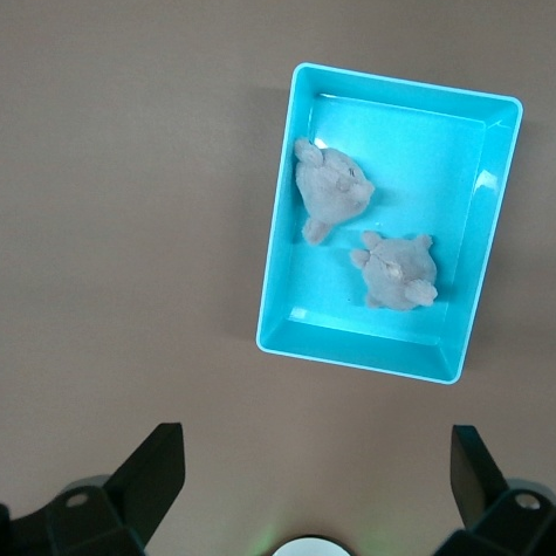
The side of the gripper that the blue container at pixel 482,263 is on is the right.
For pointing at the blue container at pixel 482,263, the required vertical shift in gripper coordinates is up.
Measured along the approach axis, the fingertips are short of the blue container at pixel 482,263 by 35.1 cm.
